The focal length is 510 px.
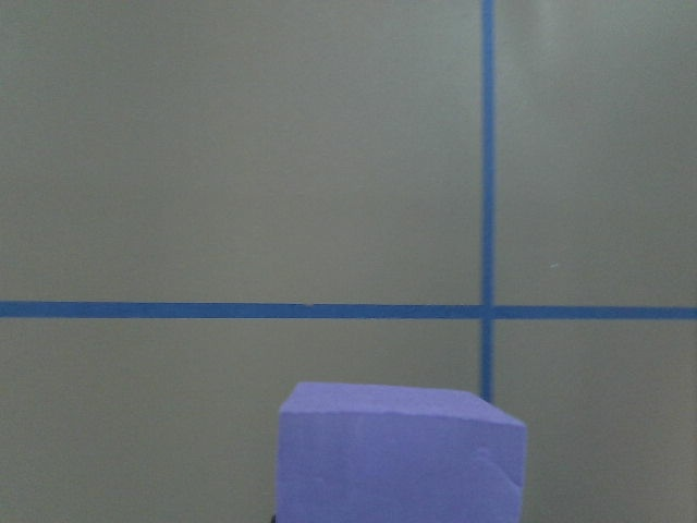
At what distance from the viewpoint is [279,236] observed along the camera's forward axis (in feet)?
1.145

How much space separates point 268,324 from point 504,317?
17.8cm

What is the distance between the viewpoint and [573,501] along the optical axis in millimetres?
385

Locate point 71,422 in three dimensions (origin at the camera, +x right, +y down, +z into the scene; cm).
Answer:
(-17.0, 9.7, 31.0)

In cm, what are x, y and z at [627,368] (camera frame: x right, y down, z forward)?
(22.4, 8.4, 40.5)

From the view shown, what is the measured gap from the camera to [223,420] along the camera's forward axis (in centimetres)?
33.1

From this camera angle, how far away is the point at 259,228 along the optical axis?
1.136ft

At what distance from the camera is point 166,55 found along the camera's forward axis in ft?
1.119

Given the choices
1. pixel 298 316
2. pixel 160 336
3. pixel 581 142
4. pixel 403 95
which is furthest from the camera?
pixel 581 142

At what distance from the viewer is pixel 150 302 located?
0.326m

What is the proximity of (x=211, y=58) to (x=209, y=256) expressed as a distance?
137 millimetres

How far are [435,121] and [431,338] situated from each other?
0.536 feet

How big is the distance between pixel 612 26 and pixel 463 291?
267mm

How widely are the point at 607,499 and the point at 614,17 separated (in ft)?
1.299

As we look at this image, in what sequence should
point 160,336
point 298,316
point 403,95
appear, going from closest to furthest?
point 160,336
point 298,316
point 403,95

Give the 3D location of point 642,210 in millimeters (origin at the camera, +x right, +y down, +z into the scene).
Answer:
(245, -44, 422)

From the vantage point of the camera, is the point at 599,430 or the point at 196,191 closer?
the point at 196,191

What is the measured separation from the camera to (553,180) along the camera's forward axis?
404 mm

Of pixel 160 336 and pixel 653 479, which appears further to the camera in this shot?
pixel 653 479

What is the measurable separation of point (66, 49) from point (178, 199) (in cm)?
12.0

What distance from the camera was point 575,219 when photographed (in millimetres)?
406

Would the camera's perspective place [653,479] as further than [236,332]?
Yes

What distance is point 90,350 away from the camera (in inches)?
12.43
